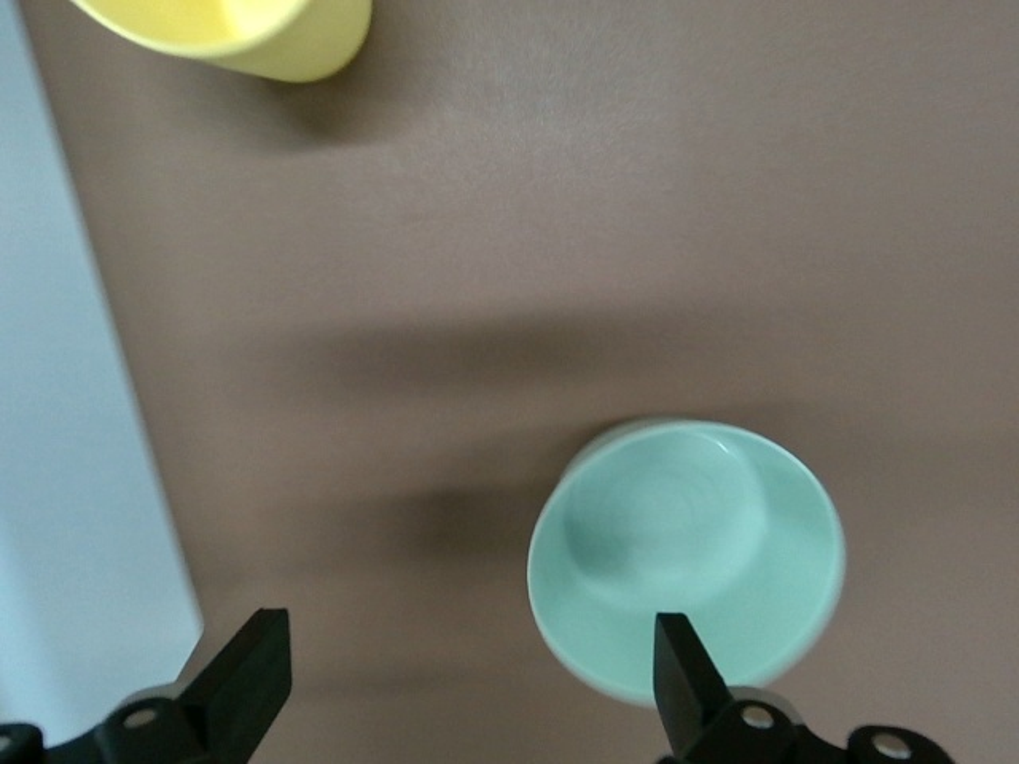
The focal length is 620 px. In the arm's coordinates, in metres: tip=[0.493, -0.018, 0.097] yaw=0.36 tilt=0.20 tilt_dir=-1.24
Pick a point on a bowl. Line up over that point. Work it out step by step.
Bowl: pixel (685, 549)
Where the gripper would land: (491, 458)
Offset right in the picture ≈ 0.089 m
Offset up in the picture ≈ -0.048 m
Picture right, in the arm's axes = (cos(yaw), sin(yaw)) = (cos(0.36), sin(0.36)) = (0.936, 0.352)
Picture up, in the arm's axes = (-sin(yaw), cos(yaw)) = (-0.352, 0.936)
Move = offset right · picture right + offset up · picture up = 0.089 · (0.936, 0.352) + (-0.048) · (-0.352, 0.936) = (0.100, -0.014) m
Target = tip + move = (0.493, -0.018) + (0.100, -0.014) = (0.593, -0.032) m
Distance to move = √(0.100² + (-0.014)²) = 0.101 m
Lined up already (within 0.02 m)? 0.101 ≥ 0.02, so no
